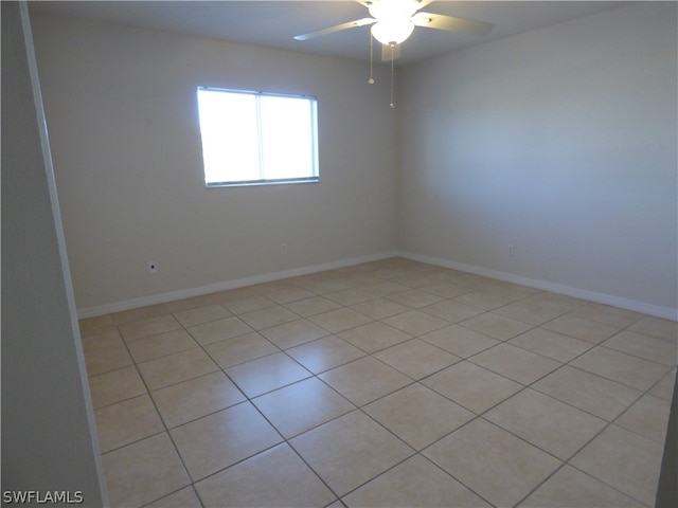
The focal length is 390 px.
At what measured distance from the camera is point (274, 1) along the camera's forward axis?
2861 millimetres

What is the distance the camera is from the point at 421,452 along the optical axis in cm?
180

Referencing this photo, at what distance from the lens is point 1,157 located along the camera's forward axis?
1.89 ft

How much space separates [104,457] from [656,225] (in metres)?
4.13

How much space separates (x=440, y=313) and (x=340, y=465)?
1.99 metres

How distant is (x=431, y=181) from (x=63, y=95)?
390 centimetres

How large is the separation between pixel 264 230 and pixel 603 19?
3.68 meters

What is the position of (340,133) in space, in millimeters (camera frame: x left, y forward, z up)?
(-19, 4781, 1474)

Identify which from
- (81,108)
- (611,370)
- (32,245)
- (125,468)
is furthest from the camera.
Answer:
(81,108)

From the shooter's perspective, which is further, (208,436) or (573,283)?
(573,283)

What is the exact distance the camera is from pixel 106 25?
3.27 m

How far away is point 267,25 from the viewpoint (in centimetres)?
338

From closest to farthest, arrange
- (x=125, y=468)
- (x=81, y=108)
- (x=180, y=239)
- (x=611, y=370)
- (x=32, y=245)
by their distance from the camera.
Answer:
1. (x=32, y=245)
2. (x=125, y=468)
3. (x=611, y=370)
4. (x=81, y=108)
5. (x=180, y=239)

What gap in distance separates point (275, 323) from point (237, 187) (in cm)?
163

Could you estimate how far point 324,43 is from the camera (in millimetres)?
3947

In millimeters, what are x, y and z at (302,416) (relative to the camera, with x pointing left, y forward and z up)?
(195, 2084, -869)

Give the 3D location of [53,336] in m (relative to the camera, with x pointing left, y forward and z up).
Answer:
(0.47, 0.65, -0.14)

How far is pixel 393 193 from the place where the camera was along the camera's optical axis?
5.44 metres

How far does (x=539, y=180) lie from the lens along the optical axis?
12.8 ft

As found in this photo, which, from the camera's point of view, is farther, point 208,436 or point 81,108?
point 81,108

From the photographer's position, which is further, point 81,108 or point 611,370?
point 81,108

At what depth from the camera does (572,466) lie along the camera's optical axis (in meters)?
1.71

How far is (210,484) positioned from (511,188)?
3854 millimetres
